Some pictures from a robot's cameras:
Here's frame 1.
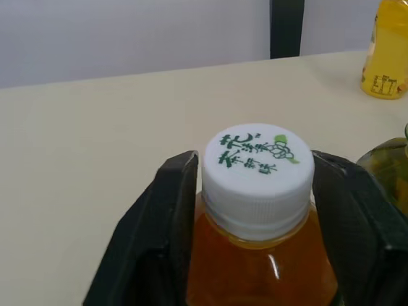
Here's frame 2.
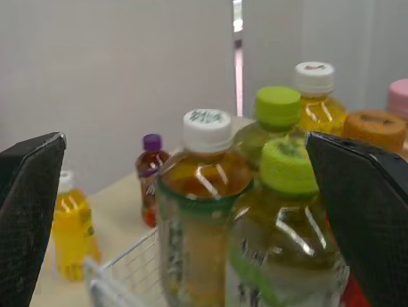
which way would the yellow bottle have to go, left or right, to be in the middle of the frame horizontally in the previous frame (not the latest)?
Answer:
left
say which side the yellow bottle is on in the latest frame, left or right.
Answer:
left
